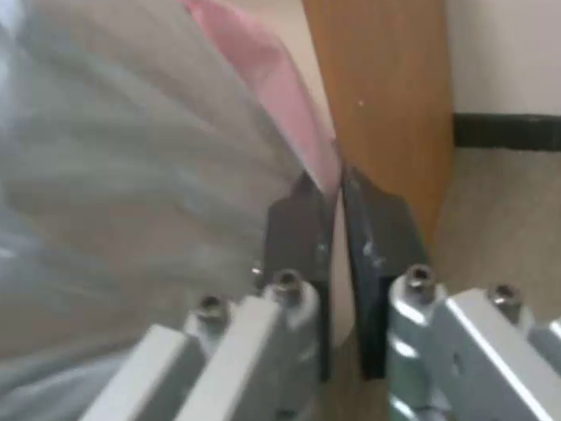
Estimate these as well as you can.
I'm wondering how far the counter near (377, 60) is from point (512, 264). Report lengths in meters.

0.325 m

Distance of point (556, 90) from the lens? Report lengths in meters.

0.562 m

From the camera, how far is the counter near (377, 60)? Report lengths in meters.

0.399 m

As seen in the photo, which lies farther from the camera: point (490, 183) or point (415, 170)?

point (490, 183)

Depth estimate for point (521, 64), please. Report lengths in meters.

0.566 m

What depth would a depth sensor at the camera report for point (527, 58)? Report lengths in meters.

0.557 m

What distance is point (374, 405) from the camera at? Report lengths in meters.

0.528 m

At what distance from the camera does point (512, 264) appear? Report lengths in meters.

0.540 m

